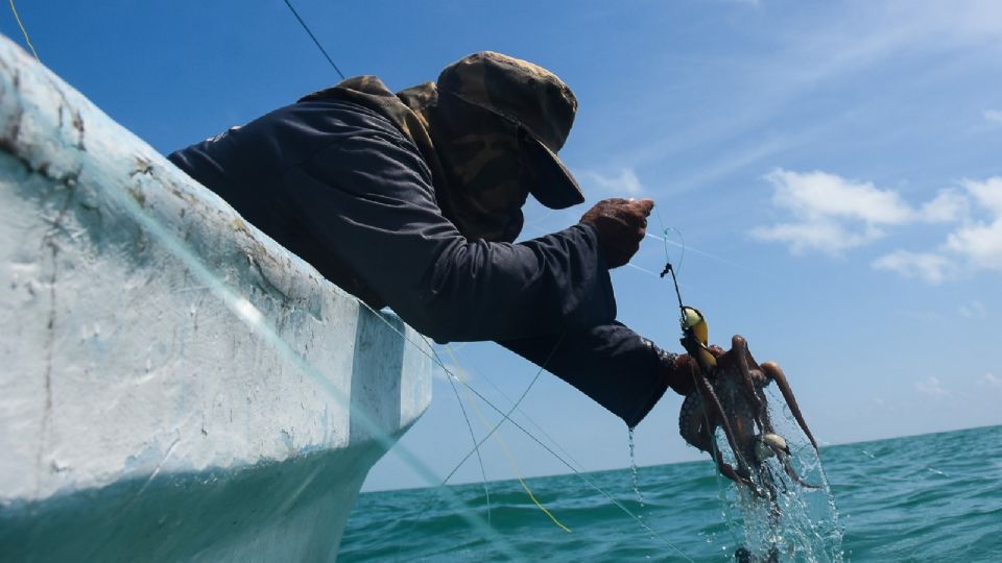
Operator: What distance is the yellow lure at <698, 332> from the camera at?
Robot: About 5ft
